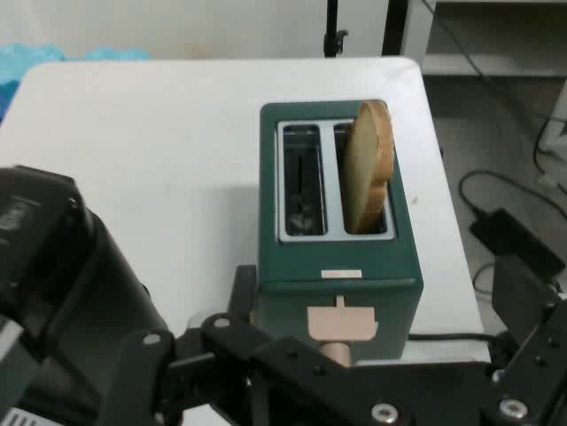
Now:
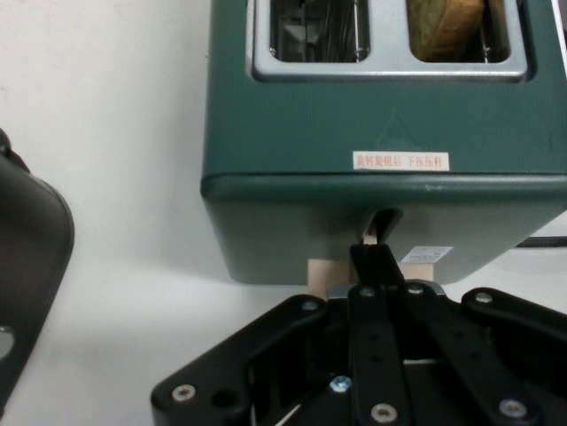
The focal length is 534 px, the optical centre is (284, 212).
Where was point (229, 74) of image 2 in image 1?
[268, 242]
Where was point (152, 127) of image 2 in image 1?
[213, 277]
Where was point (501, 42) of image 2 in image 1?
[386, 225]
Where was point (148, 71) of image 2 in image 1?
[210, 246]
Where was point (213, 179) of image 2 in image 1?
[262, 285]
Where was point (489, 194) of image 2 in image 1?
[380, 287]
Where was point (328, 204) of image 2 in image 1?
[312, 294]
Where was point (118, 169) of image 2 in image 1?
[193, 302]
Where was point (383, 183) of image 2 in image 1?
[335, 283]
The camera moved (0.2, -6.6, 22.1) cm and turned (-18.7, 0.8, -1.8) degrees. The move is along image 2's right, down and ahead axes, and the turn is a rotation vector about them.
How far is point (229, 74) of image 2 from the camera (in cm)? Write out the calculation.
Match in image 1: (268, 242)
Lens distortion: small
Without the rotation = (268, 242) rotated by (18.7, -0.8, 1.8) degrees = (262, 63)
Parallax in x = 262 - 229 = 33 px
Pixels from centre = 262 - 284 = -22 px
Depth = (focal length × move right - pixels from centre × move ahead) / parallax = (534 × 0.2 - (-22) × 22.1) / 33 = (106.8 - (-486.2)) / 33 = 593 / 33 = 18.0 cm
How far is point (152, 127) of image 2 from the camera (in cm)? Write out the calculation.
Match in image 1: (213, 277)
Lens distortion: small
Without the rotation = (213, 277) rotated by (18.7, -0.8, 1.8) degrees = (205, 98)
Parallax in x = 205 - 152 = 53 px
Pixels from centre = 205 - 284 = -79 px
Depth = (focal length × move right - pixels from centre × move ahead) / parallax = (534 × 0.2 - (-79) × 22.1) / 53 = (106.8 - (-1745.9)) / 53 = 1852.7 / 53 = 35.0 cm
